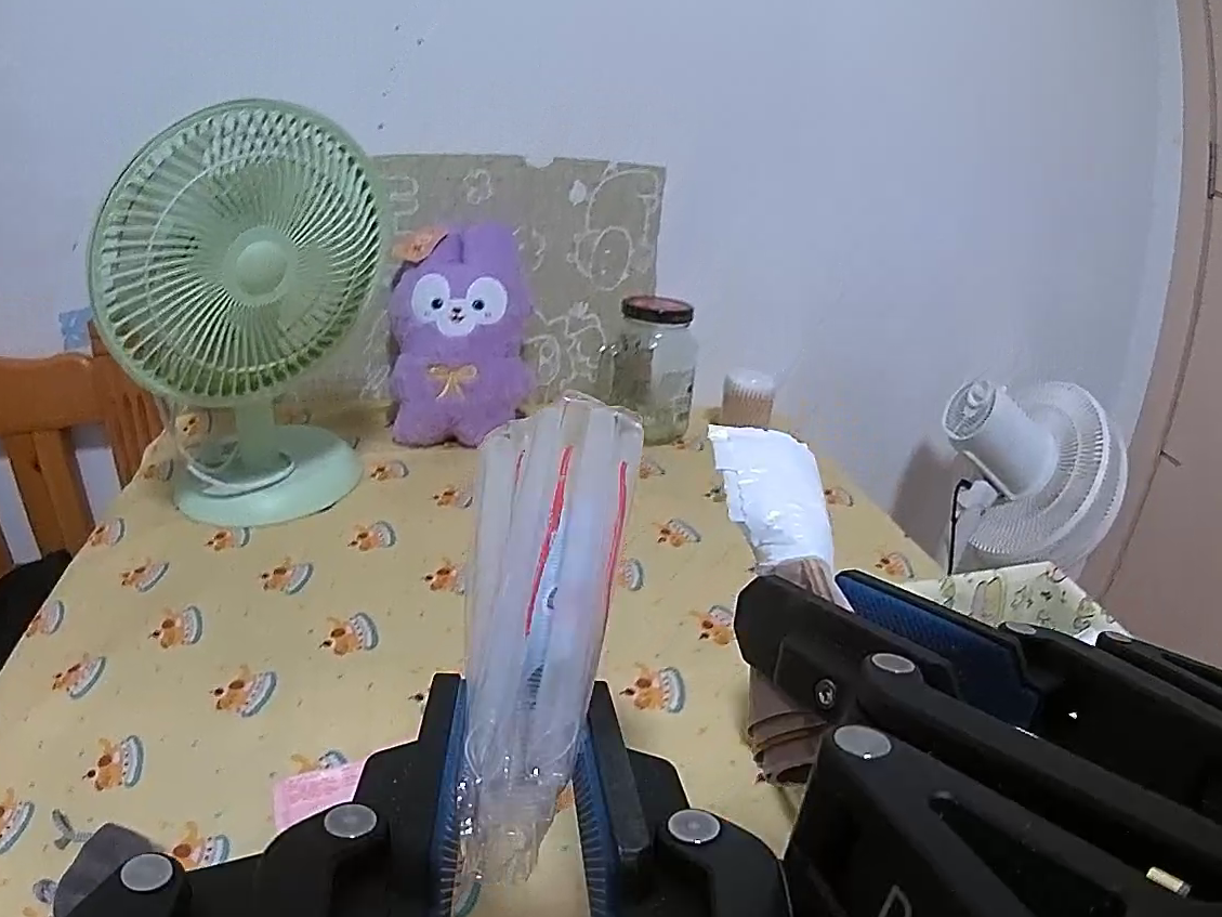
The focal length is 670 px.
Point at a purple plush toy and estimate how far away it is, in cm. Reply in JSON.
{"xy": [460, 304], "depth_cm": 60.3}
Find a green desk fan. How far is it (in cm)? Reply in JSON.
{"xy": [237, 241], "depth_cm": 36.5}
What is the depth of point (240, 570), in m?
0.455
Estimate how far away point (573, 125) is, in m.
0.601
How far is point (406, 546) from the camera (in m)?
0.488
